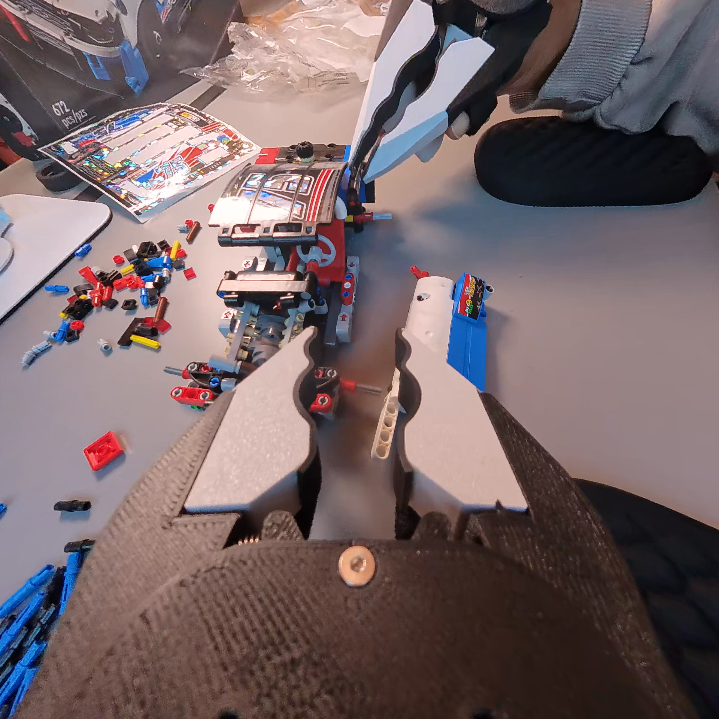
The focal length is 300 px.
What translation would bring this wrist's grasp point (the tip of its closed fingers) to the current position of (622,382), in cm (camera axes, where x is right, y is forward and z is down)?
(15.4, 2.4, 2.8)

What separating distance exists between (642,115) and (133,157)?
19.21 inches

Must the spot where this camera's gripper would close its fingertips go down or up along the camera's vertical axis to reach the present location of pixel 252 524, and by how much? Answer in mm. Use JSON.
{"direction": "down", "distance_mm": 49}

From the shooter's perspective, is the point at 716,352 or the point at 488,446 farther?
the point at 716,352

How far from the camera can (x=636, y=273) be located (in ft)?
0.715

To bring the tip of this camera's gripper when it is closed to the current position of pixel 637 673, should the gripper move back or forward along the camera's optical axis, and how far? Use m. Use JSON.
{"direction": "back", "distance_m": 0.110}

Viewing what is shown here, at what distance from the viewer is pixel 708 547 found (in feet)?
0.392

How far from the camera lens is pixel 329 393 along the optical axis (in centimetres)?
16.5

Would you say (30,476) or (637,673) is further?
(30,476)

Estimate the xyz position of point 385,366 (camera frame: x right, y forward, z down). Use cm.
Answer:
(1.7, 19.4, 0.5)

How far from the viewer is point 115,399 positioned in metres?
0.195

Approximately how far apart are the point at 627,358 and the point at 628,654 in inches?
7.60

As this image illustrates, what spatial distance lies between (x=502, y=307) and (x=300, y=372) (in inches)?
6.60

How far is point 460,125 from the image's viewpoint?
8.25 inches

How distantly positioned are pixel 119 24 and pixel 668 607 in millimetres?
706

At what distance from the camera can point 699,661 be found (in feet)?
0.337

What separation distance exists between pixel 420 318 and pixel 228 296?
113mm

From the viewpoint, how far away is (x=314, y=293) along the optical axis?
167mm

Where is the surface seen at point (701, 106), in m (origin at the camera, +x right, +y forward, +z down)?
(0.272, 0.240, -0.201)

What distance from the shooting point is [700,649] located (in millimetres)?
104

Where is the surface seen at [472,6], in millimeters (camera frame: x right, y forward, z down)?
(68, 181, -212)

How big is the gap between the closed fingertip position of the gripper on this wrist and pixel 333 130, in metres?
0.339

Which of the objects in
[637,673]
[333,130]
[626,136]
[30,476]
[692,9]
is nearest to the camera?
[637,673]

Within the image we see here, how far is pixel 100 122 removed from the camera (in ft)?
1.225

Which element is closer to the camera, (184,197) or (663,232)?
(663,232)

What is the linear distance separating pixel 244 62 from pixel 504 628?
650 mm

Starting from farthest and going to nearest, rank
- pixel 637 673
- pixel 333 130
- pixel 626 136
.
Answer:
pixel 333 130
pixel 626 136
pixel 637 673
